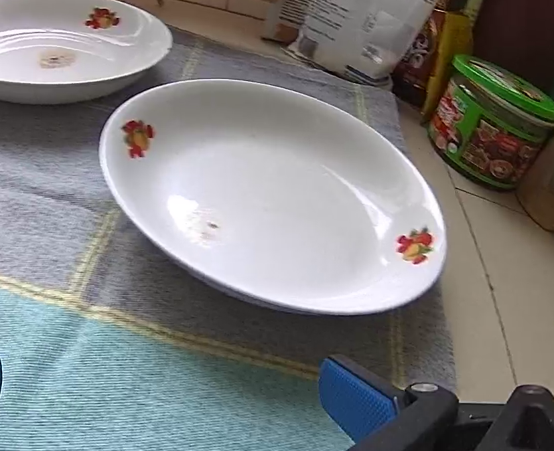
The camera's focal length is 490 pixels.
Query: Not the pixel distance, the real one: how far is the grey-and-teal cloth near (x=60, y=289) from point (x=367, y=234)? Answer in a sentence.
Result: I get 160 millimetres.
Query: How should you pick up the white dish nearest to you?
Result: Grip it gently by the rim and keep it level, since it could chip or break if dropped.
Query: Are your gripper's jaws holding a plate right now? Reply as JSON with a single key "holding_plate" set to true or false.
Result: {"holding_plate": false}
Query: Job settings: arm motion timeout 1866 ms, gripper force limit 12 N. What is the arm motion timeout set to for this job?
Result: 1866 ms
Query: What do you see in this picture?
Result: Two white dishes with small red and yellow printed designs sit on a grey and teal cloth, with a green-topped tub and some packets behind them and part of a gripper at the bottom edge.
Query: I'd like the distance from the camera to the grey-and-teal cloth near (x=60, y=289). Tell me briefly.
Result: Around 191 millimetres.
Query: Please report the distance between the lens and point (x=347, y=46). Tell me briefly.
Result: About 439 millimetres.
